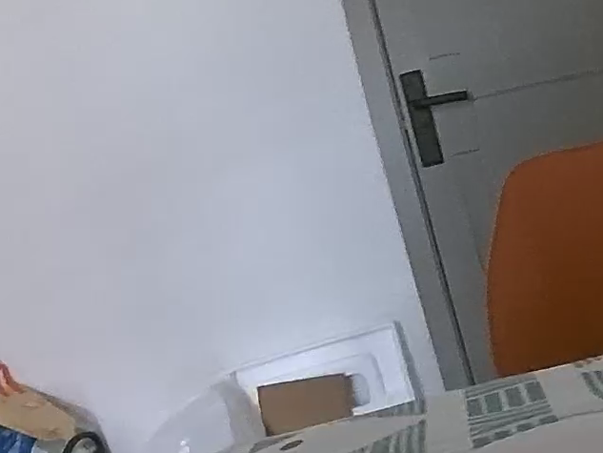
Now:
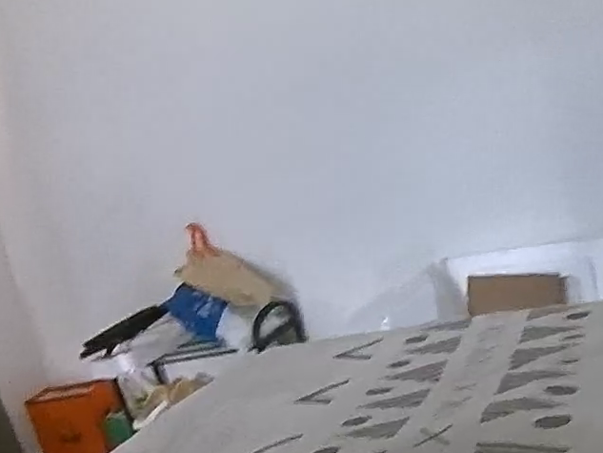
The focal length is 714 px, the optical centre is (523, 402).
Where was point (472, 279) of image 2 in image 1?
[261, 390]
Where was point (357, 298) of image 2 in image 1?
[154, 422]
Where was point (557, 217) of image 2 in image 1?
[335, 317]
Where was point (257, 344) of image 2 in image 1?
out of view
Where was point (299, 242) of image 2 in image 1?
[95, 370]
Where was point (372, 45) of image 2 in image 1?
[145, 164]
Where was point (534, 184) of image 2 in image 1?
[310, 287]
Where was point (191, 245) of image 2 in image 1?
out of view
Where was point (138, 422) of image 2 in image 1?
out of view
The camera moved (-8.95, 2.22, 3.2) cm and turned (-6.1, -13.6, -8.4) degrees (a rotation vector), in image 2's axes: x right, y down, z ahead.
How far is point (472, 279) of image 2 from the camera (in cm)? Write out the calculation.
Same point in image 1: (261, 390)
Lens distortion: too large to triangulate
Depth ≈ 183.8 cm
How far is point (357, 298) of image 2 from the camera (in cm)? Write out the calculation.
Same point in image 1: (154, 422)
Lens distortion: too large to triangulate
Depth ≈ 196.4 cm
